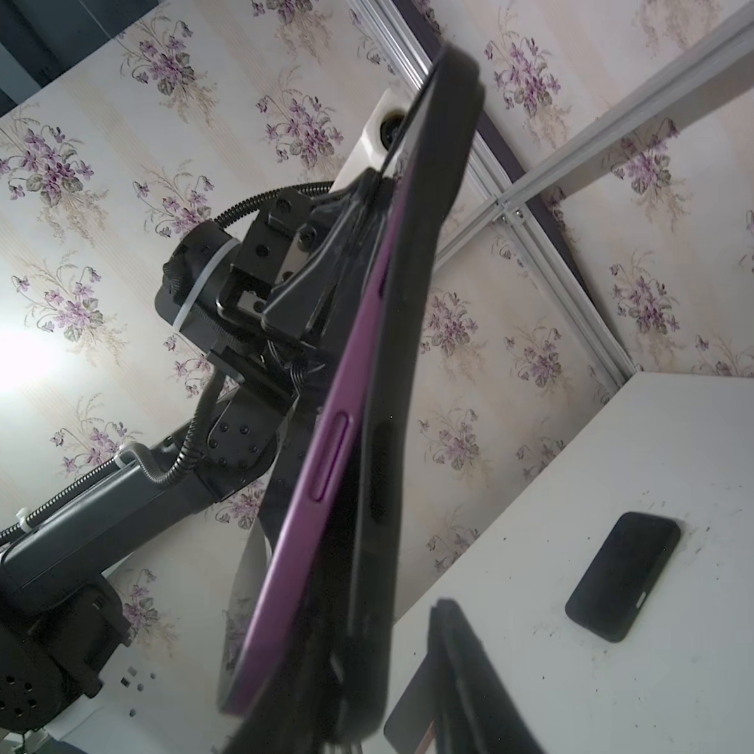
(1) To get to the black phone at (609, 595), must the purple phone at (318, 484) move right or left in the picture?
Solution: Right
(2) In camera depth, does carrying the purple phone at (318, 484) to the black phone at (609, 595) take it farther from the lens or closer to the lens?
Solution: Farther
